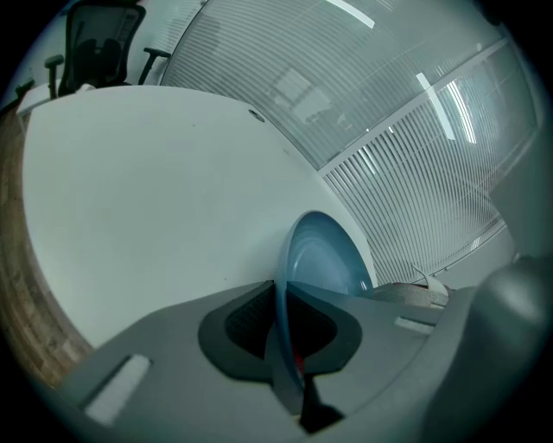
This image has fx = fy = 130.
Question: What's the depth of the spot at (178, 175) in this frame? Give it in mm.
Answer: 100 mm

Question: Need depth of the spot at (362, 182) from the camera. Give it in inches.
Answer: 18.9 in

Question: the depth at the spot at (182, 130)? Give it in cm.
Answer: 12.5 cm

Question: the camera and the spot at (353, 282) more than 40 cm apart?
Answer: no

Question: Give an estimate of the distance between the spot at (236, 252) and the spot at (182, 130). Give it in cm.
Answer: 16.6 cm

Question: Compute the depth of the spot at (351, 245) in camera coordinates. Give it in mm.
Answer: 212 mm

